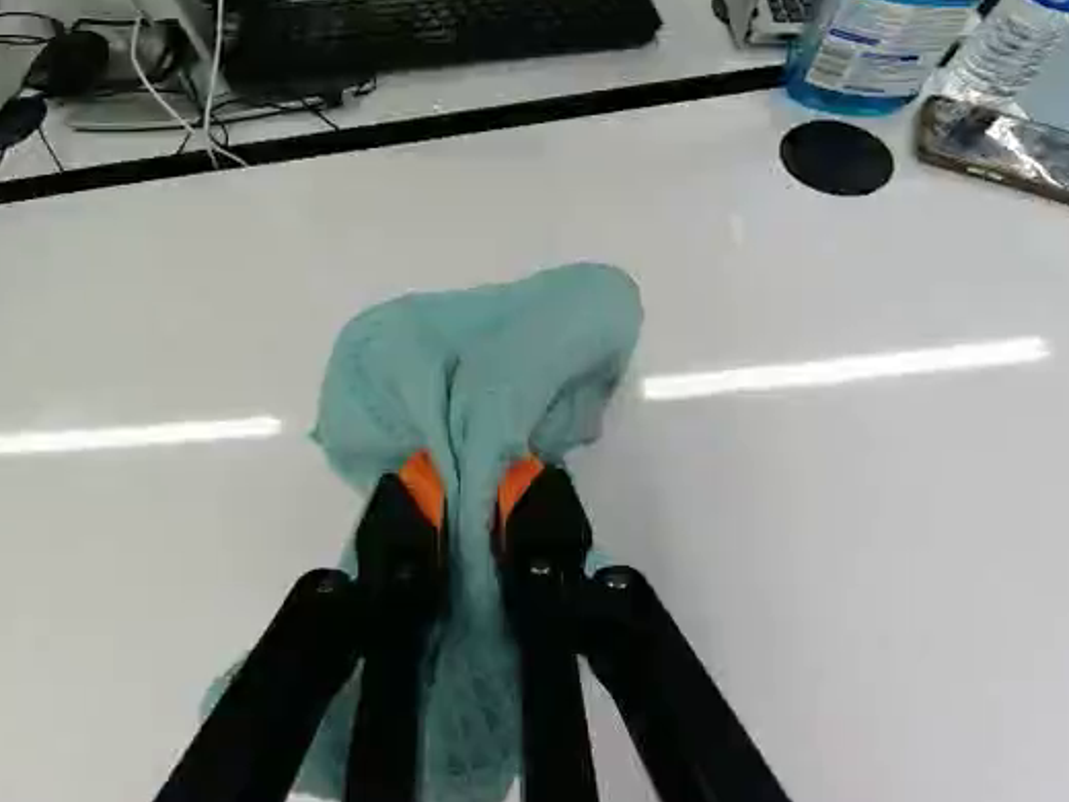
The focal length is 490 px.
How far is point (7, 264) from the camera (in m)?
0.457
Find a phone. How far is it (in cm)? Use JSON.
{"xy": [971, 138], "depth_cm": 40.1}
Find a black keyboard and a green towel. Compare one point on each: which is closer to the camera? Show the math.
Black keyboard: pixel (551, 15), depth ~ 49.4 cm
Green towel: pixel (486, 375), depth ~ 14.7 cm
Depths: 14.7 < 49.4
Closer: green towel
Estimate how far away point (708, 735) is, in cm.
8.9
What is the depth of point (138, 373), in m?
0.390
